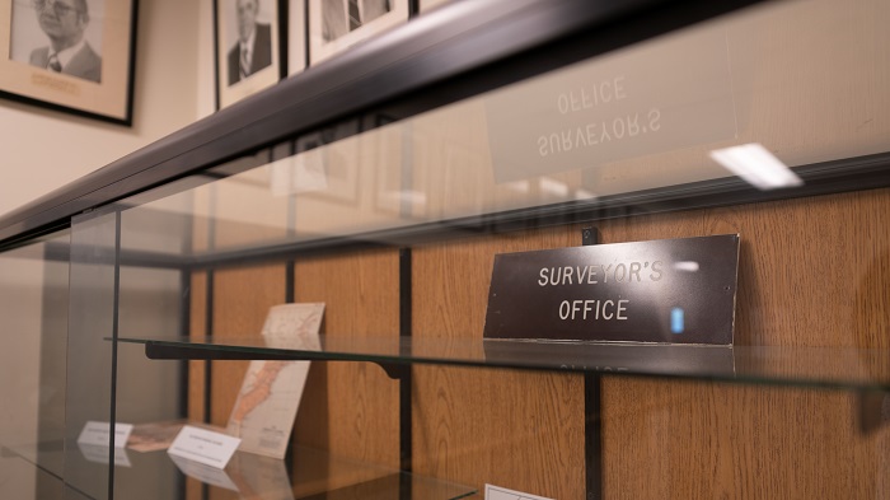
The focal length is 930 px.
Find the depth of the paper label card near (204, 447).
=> Close to 1215 mm.
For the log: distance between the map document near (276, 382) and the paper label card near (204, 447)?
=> Approximately 165 mm.
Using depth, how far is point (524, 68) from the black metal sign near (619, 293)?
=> That's roughly 325 mm.
